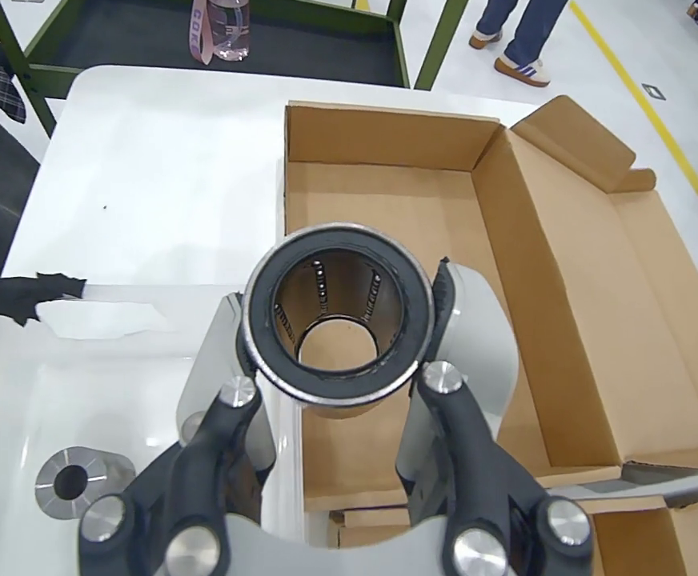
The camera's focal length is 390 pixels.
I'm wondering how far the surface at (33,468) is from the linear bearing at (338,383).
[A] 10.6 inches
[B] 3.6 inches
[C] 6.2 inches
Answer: [A]
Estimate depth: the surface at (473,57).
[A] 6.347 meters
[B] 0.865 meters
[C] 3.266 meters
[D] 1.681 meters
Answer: [D]
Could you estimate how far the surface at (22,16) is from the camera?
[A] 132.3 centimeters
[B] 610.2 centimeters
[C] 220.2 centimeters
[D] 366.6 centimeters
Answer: [A]
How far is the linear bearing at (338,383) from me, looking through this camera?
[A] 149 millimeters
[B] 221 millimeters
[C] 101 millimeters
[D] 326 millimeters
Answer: [C]
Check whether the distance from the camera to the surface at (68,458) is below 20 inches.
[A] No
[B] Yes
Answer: [B]
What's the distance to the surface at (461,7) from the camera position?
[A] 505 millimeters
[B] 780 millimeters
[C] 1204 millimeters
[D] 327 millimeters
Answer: [A]
